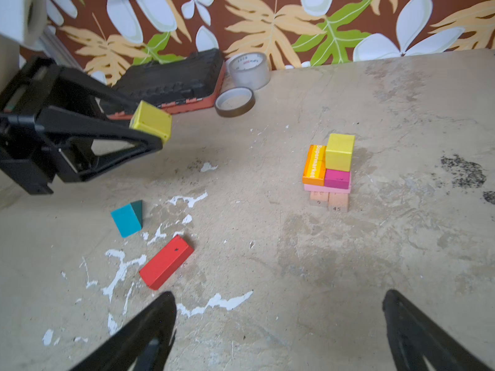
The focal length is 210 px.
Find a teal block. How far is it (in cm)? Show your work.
Pixel: (128, 218)
Edge pixels: (125, 205), (137, 231)
Span in the image = √((137 - 125)² + (231 - 205)²) = 29 px
True span ≈ 4.0 cm
Depth = focal length × true span / span in the image = 210 × 4.0 / 29 = 29.0 cm
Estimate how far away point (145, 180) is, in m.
0.376
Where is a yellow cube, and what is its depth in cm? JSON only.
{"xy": [340, 152], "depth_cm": 23.7}
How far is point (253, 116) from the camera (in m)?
0.442
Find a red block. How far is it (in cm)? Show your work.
Pixel: (166, 261)
Edge pixels: (158, 252), (176, 270)
Span in the image = √((176 - 158)² + (270 - 252)²) = 25 px
True span ≈ 3.2 cm
Depth = focal length × true span / span in the image = 210 × 3.2 / 25 = 26.9 cm
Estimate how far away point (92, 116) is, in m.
0.202
